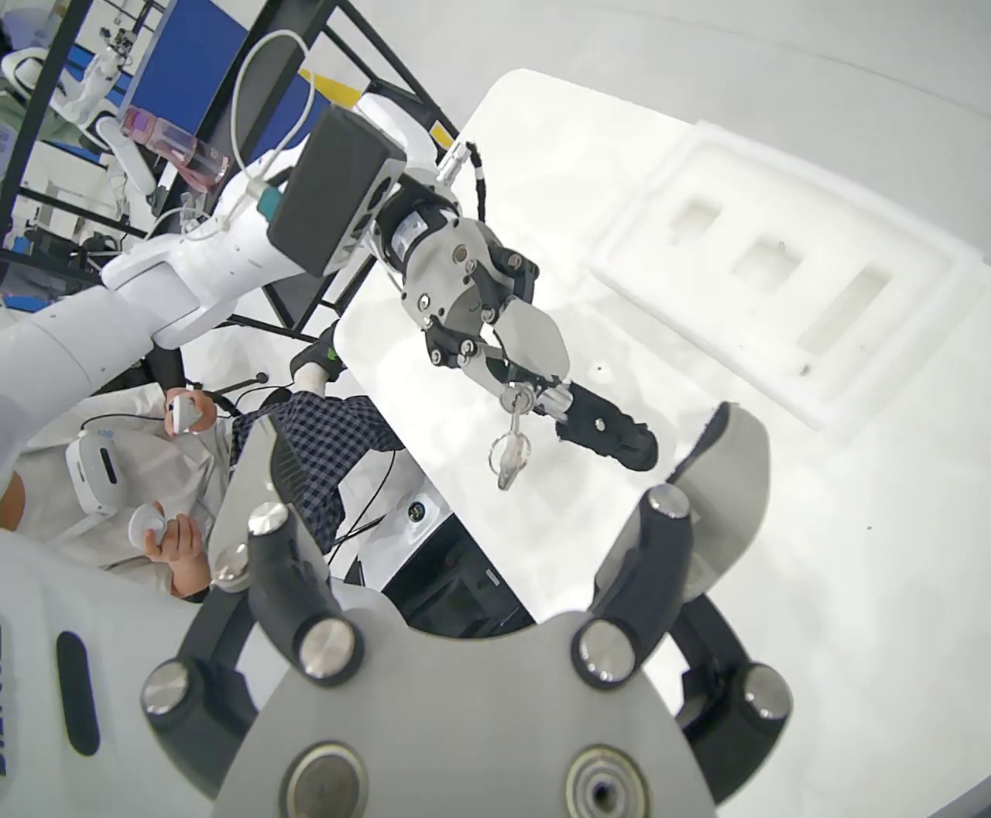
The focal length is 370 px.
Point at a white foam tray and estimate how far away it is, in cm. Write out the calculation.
Pixel: (807, 282)
Edges: (720, 360), (845, 179)
Span in pixels = sqrt((845 - 720)^2 + (360 - 179)^2) = 220 px
Physical span ≈ 21.4 cm
Depth = focal length * physical span / span in pixels = 370 * 21.4 / 220 = 36.0 cm
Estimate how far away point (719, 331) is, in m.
0.379
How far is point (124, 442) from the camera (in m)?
0.731
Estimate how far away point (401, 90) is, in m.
1.000
